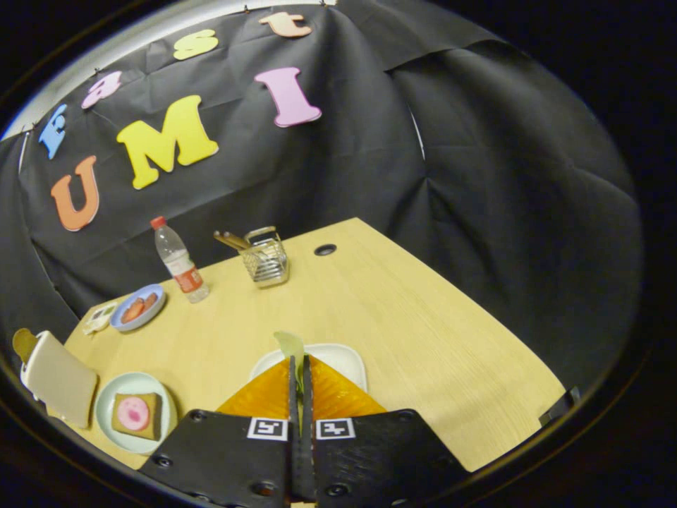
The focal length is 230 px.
How far does the camera sit from the spot at [194, 403] in inches? Answer: 7.4 inches
How far does the camera sit from the spot at [415, 387] in inches? Answer: 7.3 inches
How far does the camera sit from the spot at [255, 190] in inches? Answer: 28.5 inches
How far does the camera sit from the spot at [415, 267] in inches? Answer: 16.2 inches
How far does the camera sit from the spot at [357, 107] in inches? Answer: 26.9 inches
How far does the camera sit from the spot at [312, 154] in inches? Answer: 29.2 inches
